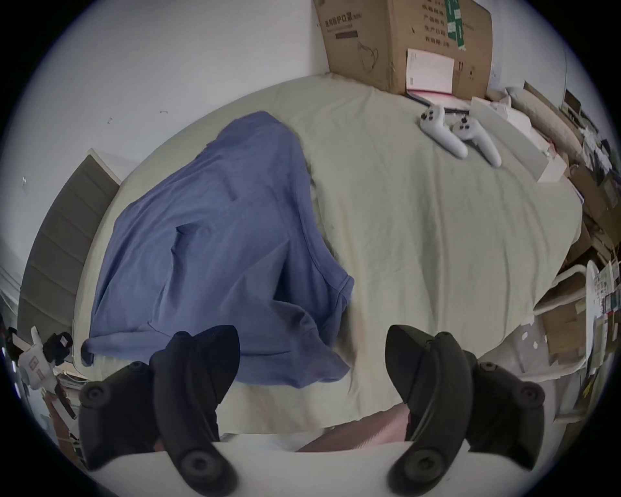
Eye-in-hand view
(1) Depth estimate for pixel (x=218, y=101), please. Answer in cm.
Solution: That's 69 centimeters.
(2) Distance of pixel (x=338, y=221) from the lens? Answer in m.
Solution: About 0.20 meters.
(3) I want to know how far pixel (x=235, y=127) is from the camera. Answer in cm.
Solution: It's about 35 centimeters away.
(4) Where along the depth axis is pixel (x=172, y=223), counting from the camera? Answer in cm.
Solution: The depth is 27 centimeters.
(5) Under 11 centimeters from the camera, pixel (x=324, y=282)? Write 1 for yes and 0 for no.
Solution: 0
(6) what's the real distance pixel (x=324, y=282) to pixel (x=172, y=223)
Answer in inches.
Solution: They're about 12 inches apart.
